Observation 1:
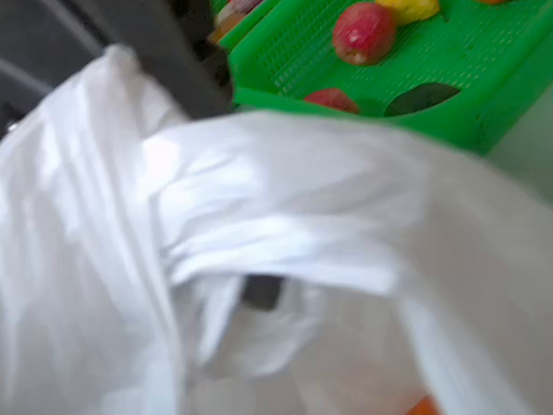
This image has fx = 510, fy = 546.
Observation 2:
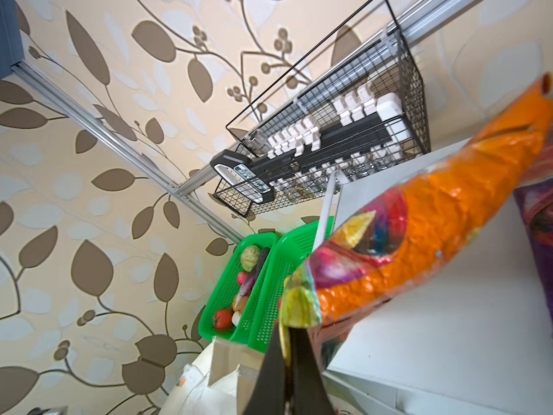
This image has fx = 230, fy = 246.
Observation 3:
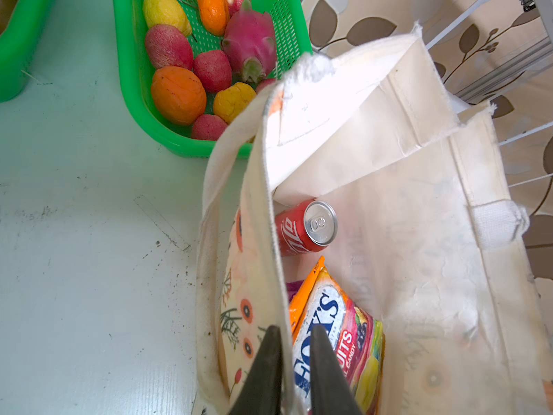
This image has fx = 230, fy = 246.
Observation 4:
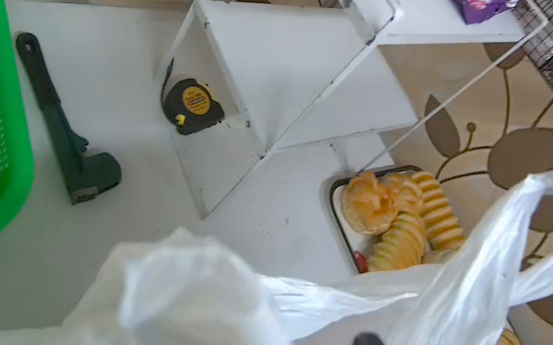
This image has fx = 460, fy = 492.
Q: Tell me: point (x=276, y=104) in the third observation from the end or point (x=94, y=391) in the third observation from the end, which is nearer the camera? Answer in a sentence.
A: Of the two, point (x=276, y=104) in the third observation from the end and point (x=94, y=391) in the third observation from the end, the one nearest the camera is point (x=276, y=104) in the third observation from the end.
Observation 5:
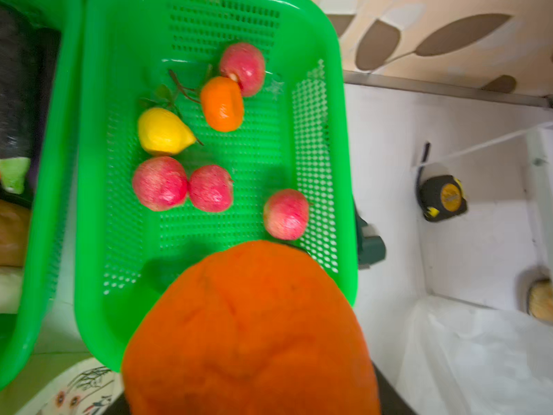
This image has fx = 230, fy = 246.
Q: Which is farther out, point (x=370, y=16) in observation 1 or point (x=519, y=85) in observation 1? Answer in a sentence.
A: Measured from the camera, the farther of point (x=370, y=16) in observation 1 and point (x=519, y=85) in observation 1 is point (x=370, y=16) in observation 1.
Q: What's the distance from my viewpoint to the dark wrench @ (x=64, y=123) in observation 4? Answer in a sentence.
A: Looking through the camera, the dark wrench @ (x=64, y=123) in observation 4 is about 0.520 m away.
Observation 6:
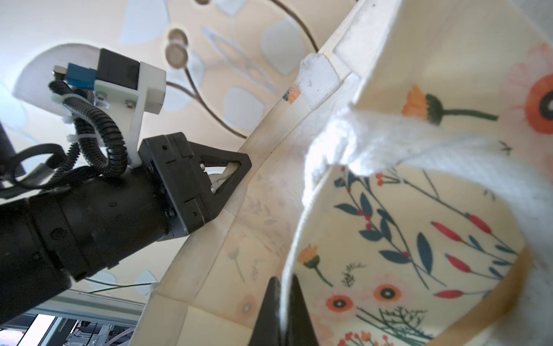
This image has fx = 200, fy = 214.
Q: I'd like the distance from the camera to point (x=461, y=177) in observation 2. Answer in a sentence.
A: From the lens, point (x=461, y=177) in observation 2 is about 0.071 m away.
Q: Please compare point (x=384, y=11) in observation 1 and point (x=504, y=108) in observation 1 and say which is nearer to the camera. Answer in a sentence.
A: Checking point (x=384, y=11) in observation 1 against point (x=504, y=108) in observation 1, the one with less depth is point (x=504, y=108) in observation 1.
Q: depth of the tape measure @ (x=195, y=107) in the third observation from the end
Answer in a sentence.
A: The distance between the lens and the tape measure @ (x=195, y=107) in the third observation from the end is 0.610 m.
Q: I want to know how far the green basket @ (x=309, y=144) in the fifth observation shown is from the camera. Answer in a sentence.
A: Looking through the camera, the green basket @ (x=309, y=144) in the fifth observation shown is about 0.310 m away.
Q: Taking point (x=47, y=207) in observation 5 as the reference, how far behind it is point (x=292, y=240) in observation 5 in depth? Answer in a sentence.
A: Point (x=292, y=240) in observation 5 is more remote from the camera than point (x=47, y=207) in observation 5 by 0.151 m.
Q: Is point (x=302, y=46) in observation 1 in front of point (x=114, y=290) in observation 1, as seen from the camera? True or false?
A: false
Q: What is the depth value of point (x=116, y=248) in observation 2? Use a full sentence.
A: The distance from the camera to point (x=116, y=248) in observation 2 comes out to 0.766 m.
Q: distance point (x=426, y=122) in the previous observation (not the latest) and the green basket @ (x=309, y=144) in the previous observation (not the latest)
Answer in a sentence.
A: The direct distance between point (x=426, y=122) in the previous observation (not the latest) and the green basket @ (x=309, y=144) in the previous observation (not the latest) works out to 0.279 m.
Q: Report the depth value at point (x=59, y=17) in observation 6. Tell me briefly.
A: The depth of point (x=59, y=17) in observation 6 is 0.232 m.
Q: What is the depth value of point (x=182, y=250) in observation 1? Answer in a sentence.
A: Measured from the camera, point (x=182, y=250) in observation 1 is 0.071 m away.
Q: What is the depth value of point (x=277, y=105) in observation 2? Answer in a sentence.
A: From where the picture was taken, point (x=277, y=105) in observation 2 is about 0.471 m away.
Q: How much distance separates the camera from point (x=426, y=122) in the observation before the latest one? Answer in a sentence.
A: In camera coordinates, point (x=426, y=122) in the observation before the latest one has a depth of 0.448 m.
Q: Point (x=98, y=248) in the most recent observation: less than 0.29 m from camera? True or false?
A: true
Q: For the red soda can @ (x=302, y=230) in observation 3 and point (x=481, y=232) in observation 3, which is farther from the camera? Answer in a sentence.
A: As for the red soda can @ (x=302, y=230) in observation 3 and point (x=481, y=232) in observation 3, the farther away is the red soda can @ (x=302, y=230) in observation 3.
